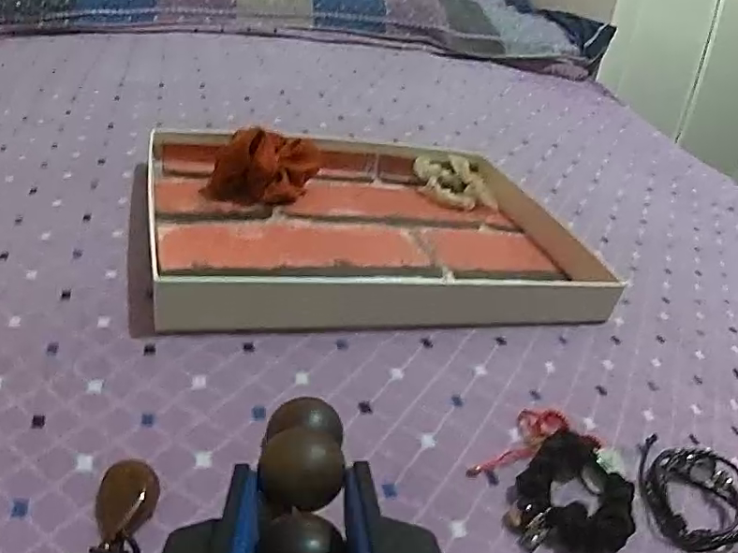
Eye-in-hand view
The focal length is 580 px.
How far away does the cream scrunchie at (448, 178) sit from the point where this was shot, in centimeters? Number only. 52.1
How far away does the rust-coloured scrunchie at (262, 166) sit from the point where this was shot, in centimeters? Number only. 42.8
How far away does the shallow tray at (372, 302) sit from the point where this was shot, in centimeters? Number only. 32.7
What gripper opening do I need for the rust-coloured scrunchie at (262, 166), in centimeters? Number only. 7.9
